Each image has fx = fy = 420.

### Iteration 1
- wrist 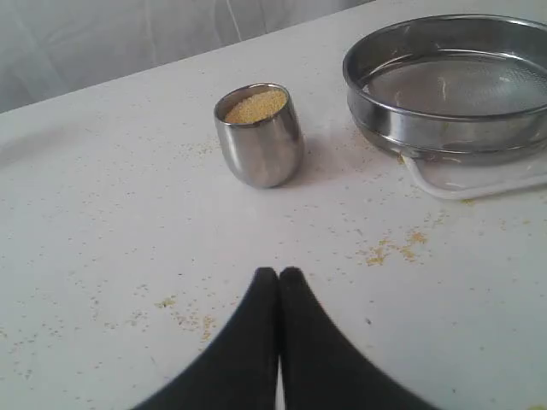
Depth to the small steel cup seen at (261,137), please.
Depth: 0.334 m.

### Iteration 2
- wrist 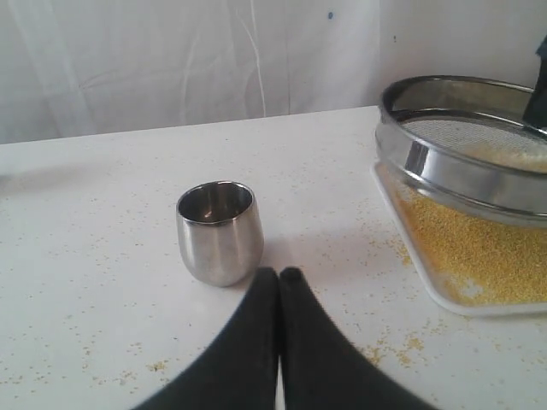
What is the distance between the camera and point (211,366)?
The camera is 0.071 m from point (211,366).
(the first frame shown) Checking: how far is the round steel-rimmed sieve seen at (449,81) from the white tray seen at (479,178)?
0.156 m
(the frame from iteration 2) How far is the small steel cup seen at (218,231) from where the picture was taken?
0.332 m from the camera.
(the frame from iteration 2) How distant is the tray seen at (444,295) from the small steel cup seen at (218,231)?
Estimated: 0.195 m.
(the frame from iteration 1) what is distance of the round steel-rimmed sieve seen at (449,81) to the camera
Its depth is about 0.451 m.
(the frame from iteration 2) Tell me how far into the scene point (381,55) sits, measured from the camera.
Looks like 0.769 m.
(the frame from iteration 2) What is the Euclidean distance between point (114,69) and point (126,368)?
0.583 m
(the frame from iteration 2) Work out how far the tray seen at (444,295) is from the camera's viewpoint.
Estimated at 0.352 m.
